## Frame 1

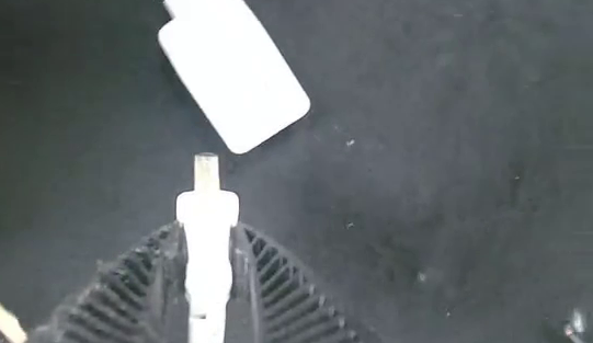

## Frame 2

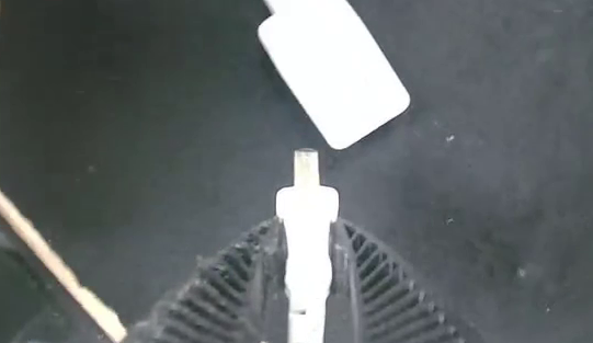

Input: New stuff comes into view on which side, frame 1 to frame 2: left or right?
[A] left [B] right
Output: A
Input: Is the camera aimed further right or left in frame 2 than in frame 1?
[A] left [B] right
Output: A
